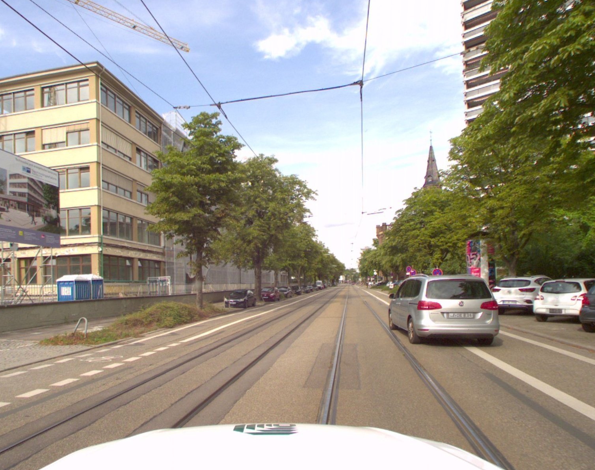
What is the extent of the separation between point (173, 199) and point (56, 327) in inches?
304

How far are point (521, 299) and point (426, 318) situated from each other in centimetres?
965

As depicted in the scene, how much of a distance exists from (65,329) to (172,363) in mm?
9126

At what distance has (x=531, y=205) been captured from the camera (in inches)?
799

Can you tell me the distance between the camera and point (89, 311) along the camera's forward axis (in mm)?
17255

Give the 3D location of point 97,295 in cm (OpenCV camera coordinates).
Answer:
(-1098, 322, 1961)

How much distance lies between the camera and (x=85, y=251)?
31.8m

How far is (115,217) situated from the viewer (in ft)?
121

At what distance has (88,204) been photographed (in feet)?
106

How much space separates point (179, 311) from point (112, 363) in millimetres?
9665

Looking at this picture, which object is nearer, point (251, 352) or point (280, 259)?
point (251, 352)

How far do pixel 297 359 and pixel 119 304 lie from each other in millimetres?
15680

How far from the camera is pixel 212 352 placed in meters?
8.38

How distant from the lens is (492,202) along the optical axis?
18.9 meters

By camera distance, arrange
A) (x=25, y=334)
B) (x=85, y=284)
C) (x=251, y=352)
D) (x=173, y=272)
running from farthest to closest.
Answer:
(x=173, y=272) > (x=85, y=284) > (x=25, y=334) > (x=251, y=352)

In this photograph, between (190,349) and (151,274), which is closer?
(190,349)

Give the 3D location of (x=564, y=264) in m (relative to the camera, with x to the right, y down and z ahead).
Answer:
(16.22, 1.95, 25.26)

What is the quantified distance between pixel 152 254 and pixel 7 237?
28.1 metres

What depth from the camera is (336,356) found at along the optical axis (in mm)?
7884

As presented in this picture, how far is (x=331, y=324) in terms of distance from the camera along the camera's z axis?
1426cm

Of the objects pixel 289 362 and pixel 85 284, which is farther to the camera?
pixel 85 284

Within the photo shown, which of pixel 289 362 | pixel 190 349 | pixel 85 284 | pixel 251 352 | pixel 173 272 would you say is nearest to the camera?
pixel 289 362

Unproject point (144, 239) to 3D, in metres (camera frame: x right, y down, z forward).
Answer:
(-17.17, 0.49, 41.06)
